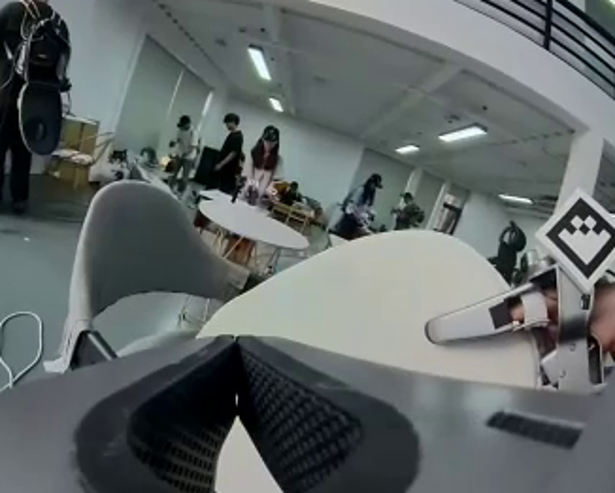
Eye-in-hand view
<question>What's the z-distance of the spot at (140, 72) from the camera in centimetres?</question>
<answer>318 cm</answer>
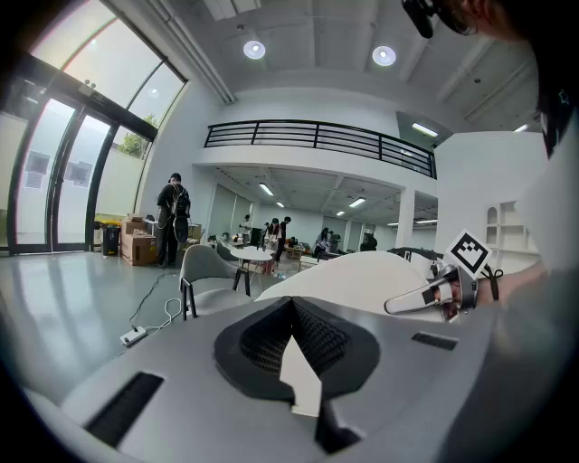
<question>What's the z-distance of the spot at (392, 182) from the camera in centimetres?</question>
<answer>232 cm</answer>
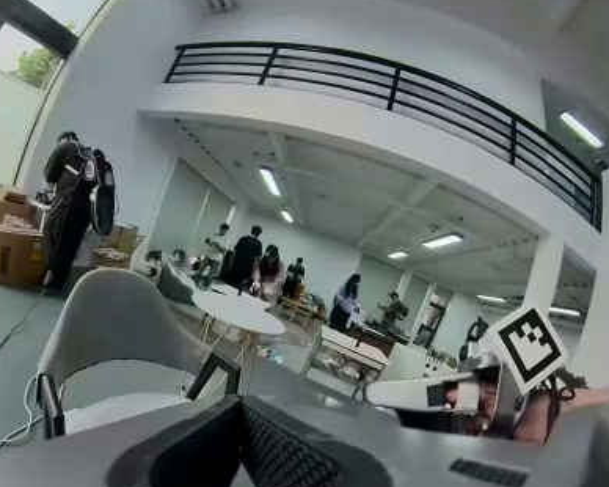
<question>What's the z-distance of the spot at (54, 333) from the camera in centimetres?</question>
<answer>29 cm</answer>
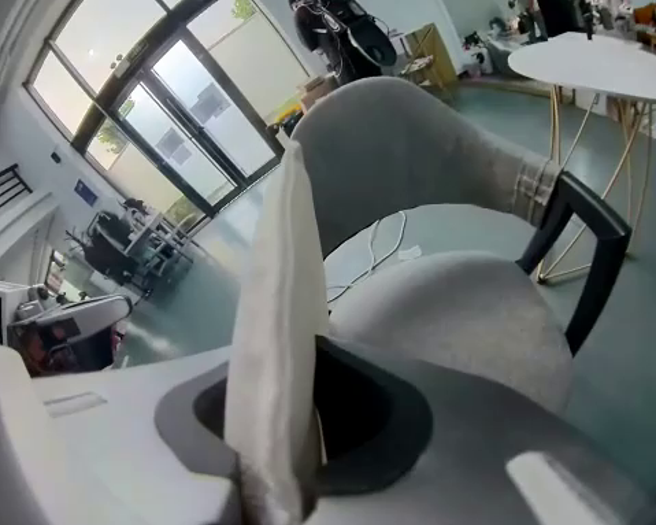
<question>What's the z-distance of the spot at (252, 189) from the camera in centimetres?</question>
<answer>283 cm</answer>
